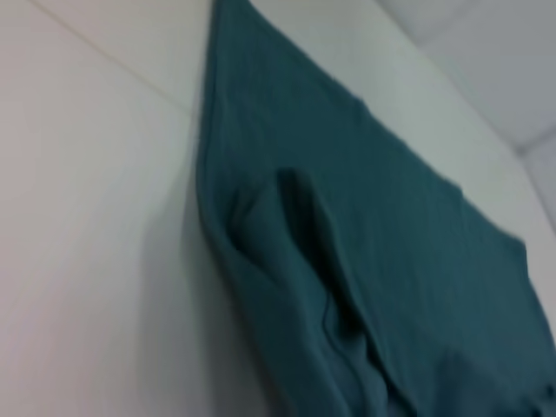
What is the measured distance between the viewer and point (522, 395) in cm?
48.0

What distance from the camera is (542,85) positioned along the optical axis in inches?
39.85

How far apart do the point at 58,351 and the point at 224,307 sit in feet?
0.29

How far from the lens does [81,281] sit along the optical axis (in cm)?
20.9

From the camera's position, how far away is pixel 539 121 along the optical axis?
1078mm

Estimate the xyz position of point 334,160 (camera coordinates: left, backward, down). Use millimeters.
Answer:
(-51, -441, -44)

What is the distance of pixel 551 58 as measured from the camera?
0.97m

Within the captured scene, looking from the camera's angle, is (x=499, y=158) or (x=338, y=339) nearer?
(x=338, y=339)

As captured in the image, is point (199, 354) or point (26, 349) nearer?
point (26, 349)

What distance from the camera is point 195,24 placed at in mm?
385

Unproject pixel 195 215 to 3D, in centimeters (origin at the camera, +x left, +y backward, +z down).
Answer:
(4.0, -27.9, 0.1)

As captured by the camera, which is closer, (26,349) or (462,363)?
(26,349)

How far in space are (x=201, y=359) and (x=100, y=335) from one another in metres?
0.05

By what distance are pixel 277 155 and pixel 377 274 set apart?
116 mm

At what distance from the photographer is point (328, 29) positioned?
2.008ft

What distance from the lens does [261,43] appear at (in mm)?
445

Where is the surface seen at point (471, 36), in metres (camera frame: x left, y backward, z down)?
(-0.346, -0.931, -0.306)

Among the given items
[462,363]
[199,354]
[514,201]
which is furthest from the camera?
[514,201]

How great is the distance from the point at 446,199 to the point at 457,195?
47mm

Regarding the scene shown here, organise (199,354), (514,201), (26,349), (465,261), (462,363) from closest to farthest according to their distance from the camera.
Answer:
(26,349) → (199,354) → (462,363) → (465,261) → (514,201)

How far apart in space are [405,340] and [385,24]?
0.62m

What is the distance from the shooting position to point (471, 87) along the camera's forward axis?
3.311 ft

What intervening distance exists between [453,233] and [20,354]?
1.578 ft
